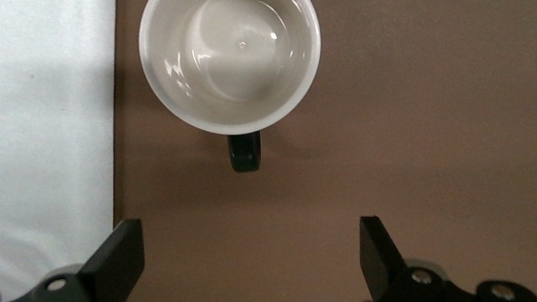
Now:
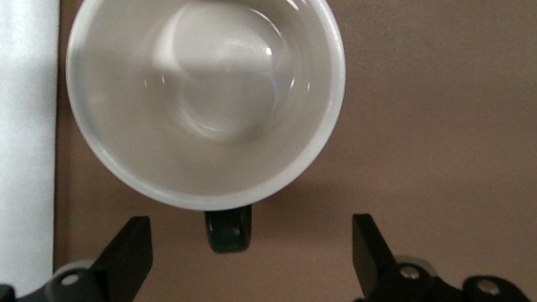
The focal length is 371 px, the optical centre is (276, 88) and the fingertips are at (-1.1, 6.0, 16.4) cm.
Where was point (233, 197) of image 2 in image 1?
[245, 126]
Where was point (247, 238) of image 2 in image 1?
[258, 160]
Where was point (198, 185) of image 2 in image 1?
[223, 121]
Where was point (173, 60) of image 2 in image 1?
[200, 40]
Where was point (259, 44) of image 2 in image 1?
[265, 27]
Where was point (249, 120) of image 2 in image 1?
[258, 85]
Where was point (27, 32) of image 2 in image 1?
[94, 21]
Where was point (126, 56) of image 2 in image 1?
[170, 37]
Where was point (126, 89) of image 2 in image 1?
[169, 63]
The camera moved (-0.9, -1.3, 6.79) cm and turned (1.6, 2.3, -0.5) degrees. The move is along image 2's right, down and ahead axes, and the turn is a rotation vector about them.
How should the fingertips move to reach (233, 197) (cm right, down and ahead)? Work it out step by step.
In image 1: (245, 126)
Lens distortion: small
Corrected for the turn = (245, 126) rotated by (-1.6, -2.3, 0.5) degrees = (229, 136)
Parallax in y = 136 - 197 = -61 px
Pixels from centre = 136 - 88 = 48 px
Depth = (focal length * move down - pixels from centre * move ahead) / parallax = (371 * (-1.3) - 48 * 6.79) / (-61) = (-482.3 - 325.92) / (-61) = -808.22 / (-61) = 13.2 cm
Right of the camera = (x - centre x) * depth / focal length = (233 - 276) * 13.2 / 371 = -1.5 cm
Down from the camera = (y - centre y) * depth / focal length = (197 - 88) * 13.2 / 371 = 3.9 cm
From the fingertips = (right, down, depth) - fingertips = (-1.5, 3.9, 13.2) - (-1.1, 6.0, 16.4) = (-0.4, -2.1, -3.2) cm
Between the fingers? no
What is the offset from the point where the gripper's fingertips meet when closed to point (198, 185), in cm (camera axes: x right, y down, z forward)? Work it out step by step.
In image 1: (223, 121)
Lens distortion: small
Corrected for the turn = (223, 121) rotated by (-1.6, -2.3, 0.5) degrees = (207, 131)
Parallax in y = 131 - 185 = -54 px
Pixels from centre = 131 - 88 = 43 px
Depth = (focal length * move down - pixels from centre * move ahead) / parallax = (371 * (-1.3) - 43 * 6.79) / (-54) = (-482.3 - 291.97) / (-54) = -774.27 / (-54) = 14.3 cm
Right of the camera = (x - centre x) * depth / focal length = (198 - 276) * 14.3 / 371 = -3.0 cm
Down from the camera = (y - centre y) * depth / focal length = (185 - 88) * 14.3 / 371 = 3.7 cm
From the fingertips = (right, down, depth) - fingertips = (-3.0, 3.7, 14.3) - (-1.1, 6.0, 16.4) = (-1.9, -2.3, -2.1) cm
Between the fingers? no
